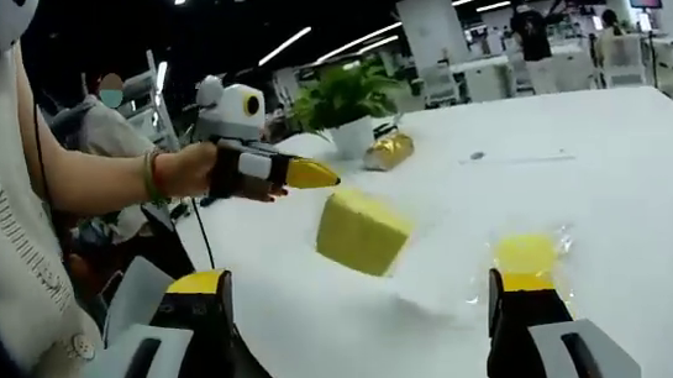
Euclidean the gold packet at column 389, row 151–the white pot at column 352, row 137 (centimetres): 20.7
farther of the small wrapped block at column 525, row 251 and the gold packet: gold packet
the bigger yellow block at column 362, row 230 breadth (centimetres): 8.1
